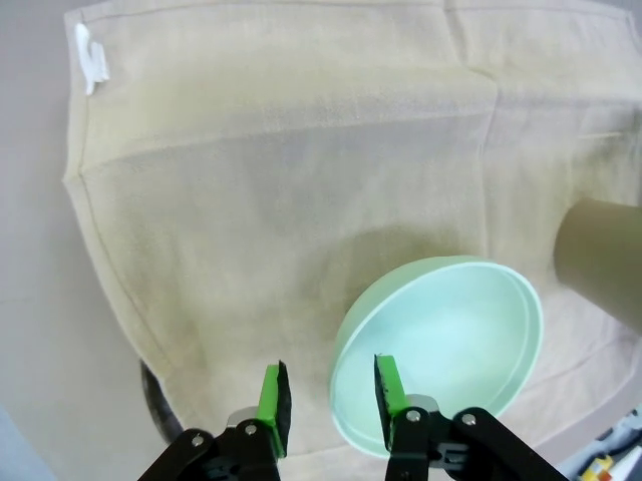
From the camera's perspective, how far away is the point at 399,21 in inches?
6.37

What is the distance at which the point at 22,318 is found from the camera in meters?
0.160

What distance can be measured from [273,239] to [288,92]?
0.073 metres

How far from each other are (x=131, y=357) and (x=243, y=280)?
0.268 feet

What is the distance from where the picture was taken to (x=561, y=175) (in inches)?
8.56

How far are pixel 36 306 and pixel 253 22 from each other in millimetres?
189

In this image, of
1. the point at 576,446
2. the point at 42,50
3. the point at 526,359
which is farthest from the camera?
the point at 576,446

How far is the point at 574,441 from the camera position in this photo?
0.380m

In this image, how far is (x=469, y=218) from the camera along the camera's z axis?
0.207 metres

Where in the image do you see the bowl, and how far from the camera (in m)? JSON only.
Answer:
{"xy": [451, 340], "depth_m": 0.198}

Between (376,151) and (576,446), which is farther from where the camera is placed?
(576,446)

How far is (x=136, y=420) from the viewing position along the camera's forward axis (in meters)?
0.197

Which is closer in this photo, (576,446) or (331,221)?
(331,221)

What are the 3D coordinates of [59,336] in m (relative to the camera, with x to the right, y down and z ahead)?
(-0.148, 0.051, 0.169)

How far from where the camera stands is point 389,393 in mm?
123

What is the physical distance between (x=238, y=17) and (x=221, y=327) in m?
0.158

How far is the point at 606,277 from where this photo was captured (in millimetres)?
184

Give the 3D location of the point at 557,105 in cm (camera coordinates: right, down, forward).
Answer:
(16.7, -9.9, 20.1)
